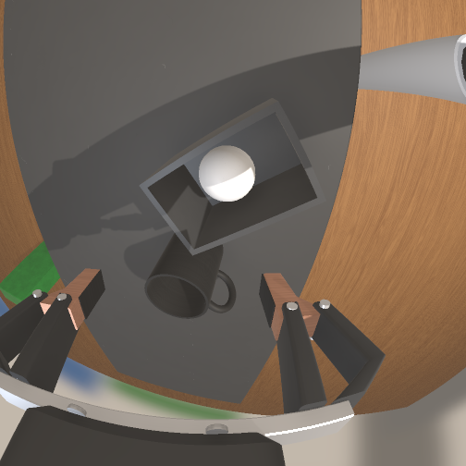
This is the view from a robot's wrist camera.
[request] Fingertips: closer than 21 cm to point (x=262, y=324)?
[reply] No
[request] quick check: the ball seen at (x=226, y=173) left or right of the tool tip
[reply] Right, no doubt.
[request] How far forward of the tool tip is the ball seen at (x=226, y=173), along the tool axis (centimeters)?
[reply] Approx. 10.6 cm.
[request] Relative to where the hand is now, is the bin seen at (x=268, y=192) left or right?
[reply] Right for the bin seen at (x=268, y=192).
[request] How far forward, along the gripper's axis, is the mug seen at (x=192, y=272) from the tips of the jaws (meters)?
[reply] Approx. 0.113 m.
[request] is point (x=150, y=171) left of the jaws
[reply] Yes
